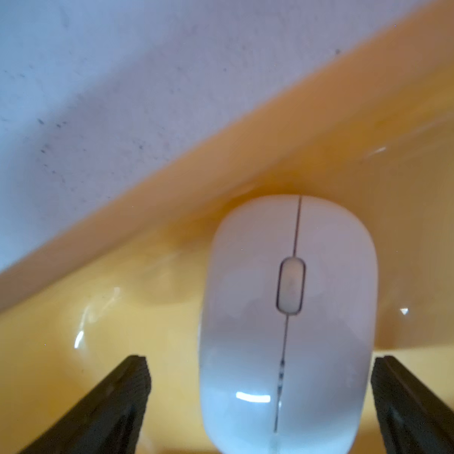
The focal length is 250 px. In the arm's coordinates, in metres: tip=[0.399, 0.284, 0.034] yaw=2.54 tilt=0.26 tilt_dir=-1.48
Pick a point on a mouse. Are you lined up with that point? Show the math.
Mouse: pixel (287, 315)
Going straight down, the gripper lands at: (266, 371)
Offset right in the picture: about 0.008 m
Offset up in the picture: about 0.027 m
Picture right, in the arm's axes = (cos(yaw), sin(yaw)) = (cos(2.54), sin(2.54)) = (-0.824, 0.566)
Picture up, in the arm's axes = (-sin(yaw), cos(yaw)) = (-0.566, -0.824)
Move = offset right * picture right + offset up * picture up = 0.008 * (-0.824, 0.566) + 0.027 * (-0.566, -0.824) = (-0.022, -0.018) m
New position = tip + move = (0.399, 0.284) + (-0.022, -0.018) = (0.377, 0.266) m
Distance to move = sqrt((-0.022)^2 + (-0.018)^2) = 0.028 m
Lined up (within 0.02 m)? 0.028 >= 0.02, so no
